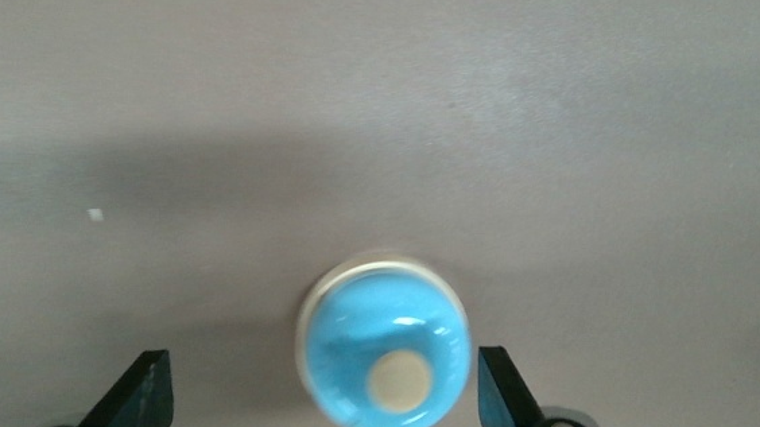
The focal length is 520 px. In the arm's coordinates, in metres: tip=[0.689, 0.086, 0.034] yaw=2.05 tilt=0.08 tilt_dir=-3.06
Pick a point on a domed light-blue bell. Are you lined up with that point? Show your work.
Domed light-blue bell: pixel (380, 330)
Spot straight below the gripper: (324, 349)
Error right in the picture ≈ 0.018 m
Error up in the picture ≈ 0.006 m
Picture right, in the arm's axes = (cos(yaw), sin(yaw)) = (cos(2.05), sin(2.05)) = (-0.461, 0.887)
Picture up, in the arm's axes = (-sin(yaw), cos(yaw)) = (-0.887, -0.461)
Move = error right * picture right + error up * picture up = 0.018 * (-0.461, 0.887) + 0.006 * (-0.887, -0.461) = (-0.014, 0.013) m
Goal = tip + move = (0.689, 0.086) + (-0.014, 0.013) = (0.675, 0.099) m
Distance to move = sqrt((-0.014)^2 + 0.013^2) = 0.019 m
Lined up (within 0.02 m)? 0.019 < 0.02, so yes
